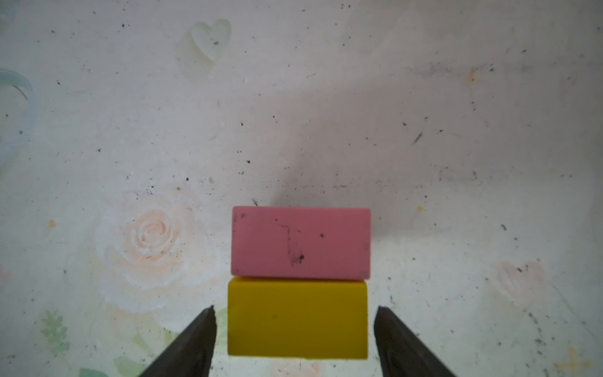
1. Could you tell me how long the yellow brick @ (x=290, y=318) is in the real world?
0.059 m
2. The yellow brick @ (x=290, y=318) — depth?
0.090 m
